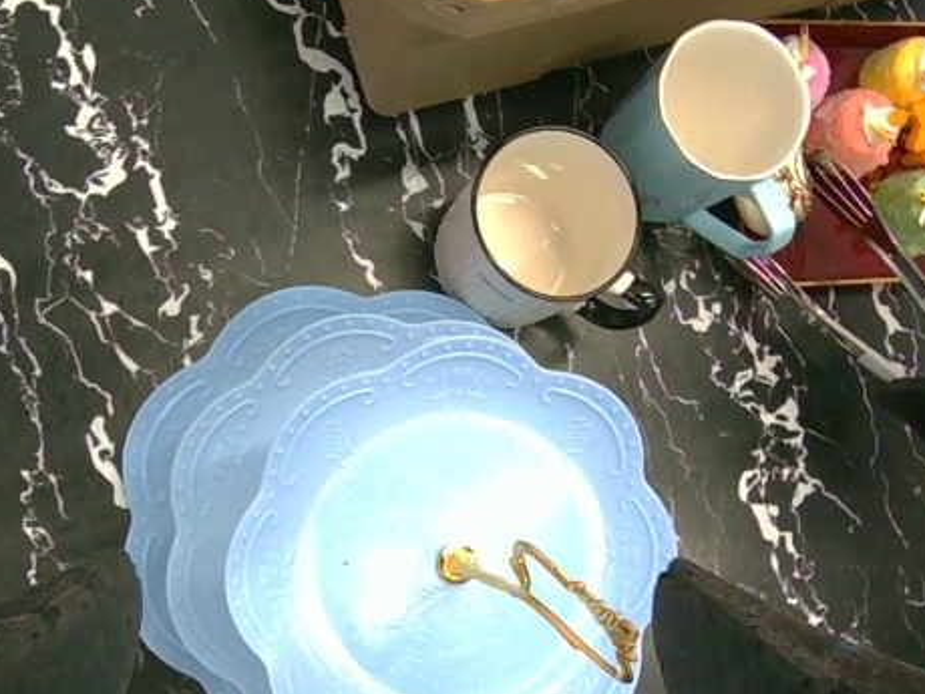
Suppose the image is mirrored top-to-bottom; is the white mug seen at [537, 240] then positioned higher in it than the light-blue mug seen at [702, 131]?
yes
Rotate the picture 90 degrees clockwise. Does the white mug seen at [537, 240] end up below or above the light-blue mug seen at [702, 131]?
above
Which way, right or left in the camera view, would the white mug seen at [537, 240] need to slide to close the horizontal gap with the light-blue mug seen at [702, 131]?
right
